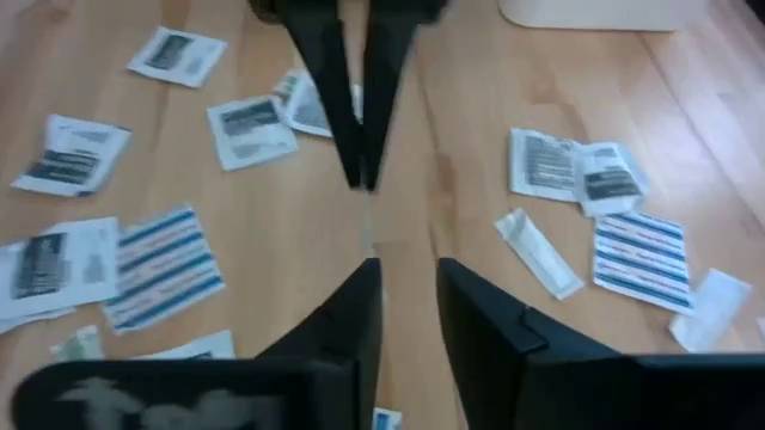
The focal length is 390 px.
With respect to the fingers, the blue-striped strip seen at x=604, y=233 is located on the right.
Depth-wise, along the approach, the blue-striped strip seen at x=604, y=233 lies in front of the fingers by 0.134 metres.
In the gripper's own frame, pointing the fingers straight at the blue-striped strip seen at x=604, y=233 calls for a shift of 0.133 metres to the right and 0.044 metres down.
